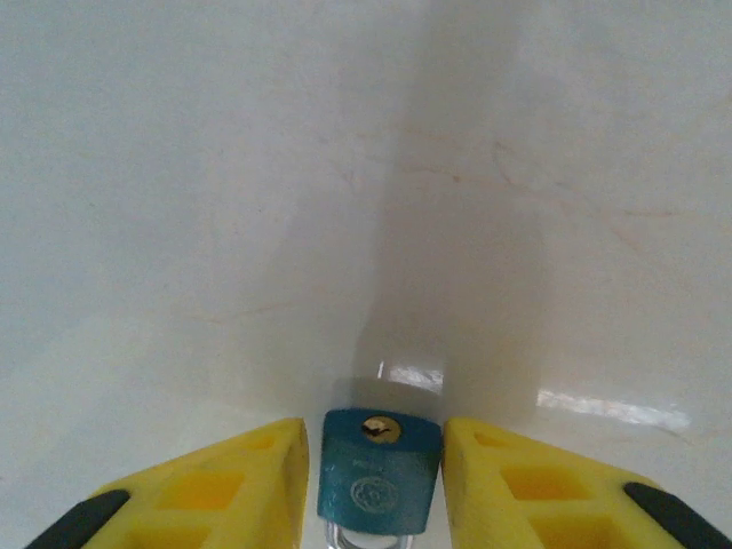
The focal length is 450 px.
lens-to-point at (42, 113) distance: 80 mm
viewer distance to the small blue padlock at (379, 469): 85 mm
spatial distance the small blue padlock at (379, 469) to the point at (708, 78): 85 mm
depth reading for the point at (220, 180): 81 mm
the point at (708, 78) vs the point at (515, 383) farther: The point at (515, 383)
camera range to the point at (197, 50): 74 mm
depth to the point at (625, 61): 68 mm
